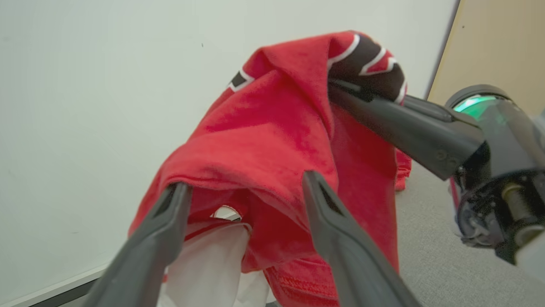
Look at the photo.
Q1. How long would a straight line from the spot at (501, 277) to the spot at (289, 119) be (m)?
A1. Approximately 0.478 m

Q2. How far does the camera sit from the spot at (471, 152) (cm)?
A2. Approximately 14.2 cm

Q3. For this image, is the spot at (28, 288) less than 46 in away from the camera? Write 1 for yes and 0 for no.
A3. 1

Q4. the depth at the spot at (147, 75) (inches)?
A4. Approximately 22.2 in

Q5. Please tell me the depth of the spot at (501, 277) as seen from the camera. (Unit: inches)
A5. Approximately 16.6 in

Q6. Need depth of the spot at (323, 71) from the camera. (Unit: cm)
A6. Approximately 13.1 cm

